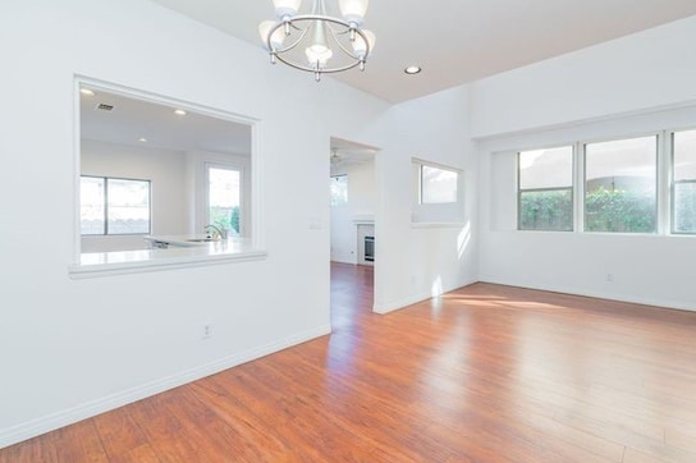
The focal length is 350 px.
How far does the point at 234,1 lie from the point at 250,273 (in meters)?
2.03

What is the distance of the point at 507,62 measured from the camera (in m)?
3.04

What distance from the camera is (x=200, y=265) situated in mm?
2704

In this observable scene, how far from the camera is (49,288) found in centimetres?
205

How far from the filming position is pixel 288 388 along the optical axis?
2520 millimetres

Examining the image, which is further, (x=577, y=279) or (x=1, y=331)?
(x=577, y=279)

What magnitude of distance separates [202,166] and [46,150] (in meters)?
5.48

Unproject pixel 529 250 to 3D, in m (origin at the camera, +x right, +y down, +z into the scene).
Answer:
(3.12, 0.31, 5.87)

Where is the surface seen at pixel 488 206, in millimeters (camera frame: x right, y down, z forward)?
(2611, -474, 6335)

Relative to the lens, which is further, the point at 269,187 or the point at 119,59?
the point at 269,187

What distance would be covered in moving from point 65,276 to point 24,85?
1.09m

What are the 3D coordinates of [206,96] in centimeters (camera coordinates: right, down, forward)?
(-108, -104, 265)

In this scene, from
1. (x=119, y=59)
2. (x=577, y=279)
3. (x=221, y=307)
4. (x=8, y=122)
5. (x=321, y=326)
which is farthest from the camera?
(x=577, y=279)

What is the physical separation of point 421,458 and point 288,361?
1481 mm

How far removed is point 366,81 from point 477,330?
290 centimetres

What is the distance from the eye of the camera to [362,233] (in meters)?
8.77

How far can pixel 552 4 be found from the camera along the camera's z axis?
2221 mm

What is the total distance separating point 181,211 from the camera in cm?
750

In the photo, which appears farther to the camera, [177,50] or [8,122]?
[177,50]

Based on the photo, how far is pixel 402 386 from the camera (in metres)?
2.52

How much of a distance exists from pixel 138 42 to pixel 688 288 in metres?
6.57

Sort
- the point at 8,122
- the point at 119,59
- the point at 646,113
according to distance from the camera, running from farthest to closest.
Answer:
the point at 646,113
the point at 119,59
the point at 8,122

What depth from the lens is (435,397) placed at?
237 cm
